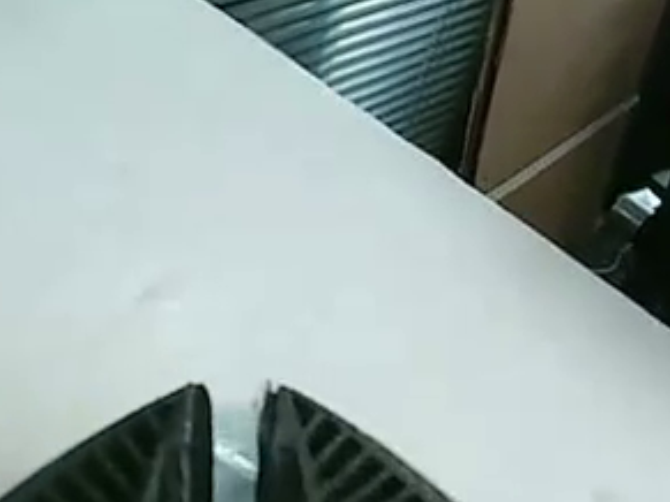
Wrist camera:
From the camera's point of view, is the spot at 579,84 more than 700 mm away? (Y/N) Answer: Y
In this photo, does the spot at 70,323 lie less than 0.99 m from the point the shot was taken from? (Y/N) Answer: Y
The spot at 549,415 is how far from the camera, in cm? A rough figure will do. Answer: about 50 cm
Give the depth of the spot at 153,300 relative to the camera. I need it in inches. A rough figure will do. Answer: about 19 in
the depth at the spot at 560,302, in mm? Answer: about 557 mm
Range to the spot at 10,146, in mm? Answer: about 546 mm
